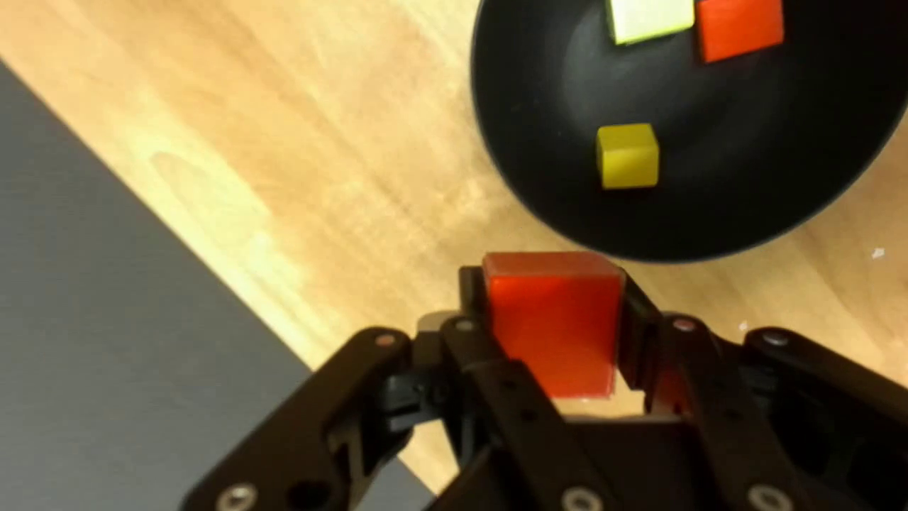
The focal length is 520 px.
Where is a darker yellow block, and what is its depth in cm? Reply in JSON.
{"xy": [628, 157], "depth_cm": 26.6}
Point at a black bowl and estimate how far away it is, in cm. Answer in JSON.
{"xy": [540, 142], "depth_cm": 27.4}
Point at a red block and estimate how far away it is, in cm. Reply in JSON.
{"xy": [739, 28], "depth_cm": 24.1}
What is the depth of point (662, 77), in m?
0.269
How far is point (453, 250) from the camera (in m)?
0.329
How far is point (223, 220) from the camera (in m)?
0.355
